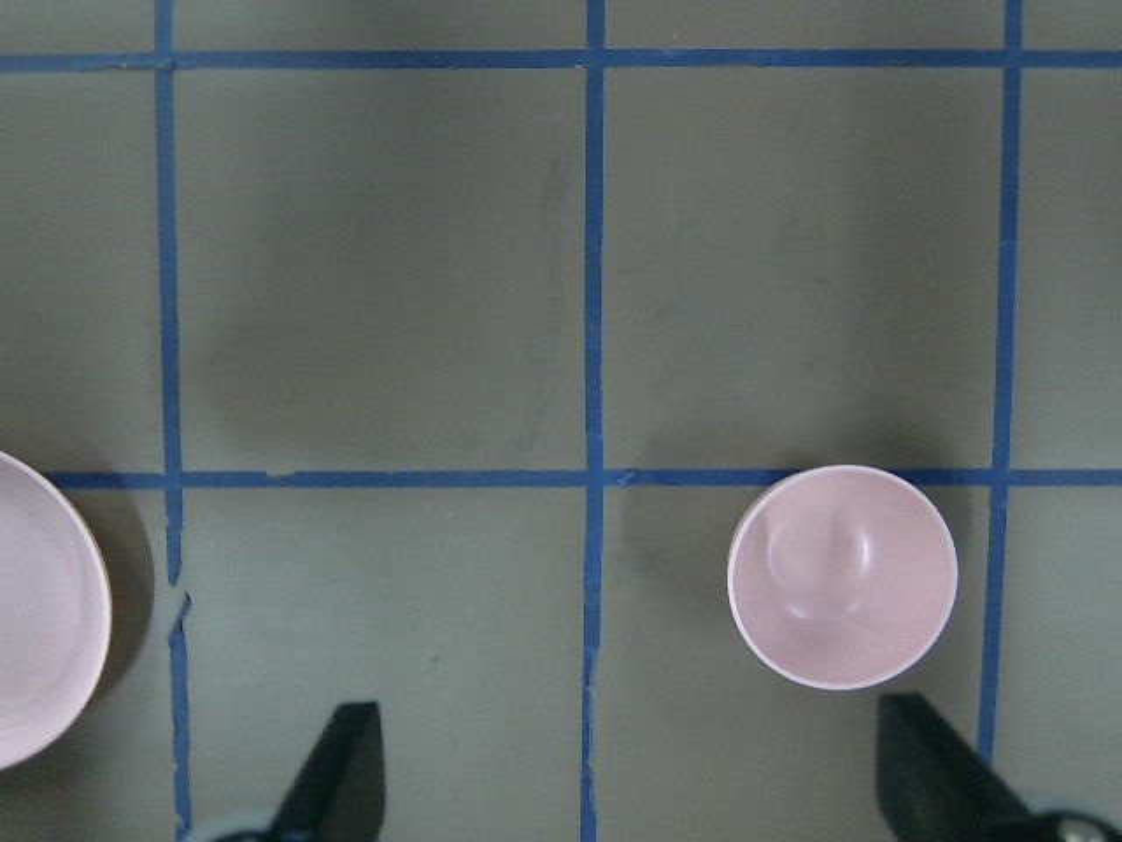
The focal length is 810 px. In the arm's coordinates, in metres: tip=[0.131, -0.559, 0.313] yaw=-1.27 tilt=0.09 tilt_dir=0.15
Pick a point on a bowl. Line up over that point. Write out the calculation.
Bowl: at (842, 576)
Going straight down, the gripper lands at: (584, 514)
Offset right in the image ~ 0.148 m
Offset up in the image ~ -0.039 m
Image right, in the arm's axes = (cos(yaw), sin(yaw)) = (cos(-1.27), sin(-1.27)) = (0.296, -0.955)
Image up, in the arm's axes = (-sin(yaw), cos(yaw)) = (0.955, 0.296)
Move = offset right * image right + offset up * image up = 0.148 * (0.296, -0.955) + (-0.039) * (0.955, 0.296) = (0.007, -0.153) m
Target = tip + move = (0.131, -0.559) + (0.007, -0.153) = (0.138, -0.712) m
Length of the move = sqrt(0.007**2 + (-0.153)**2) = 0.153 m
Already lined up (within 0.02 m)? 0.153 >= 0.02, so no
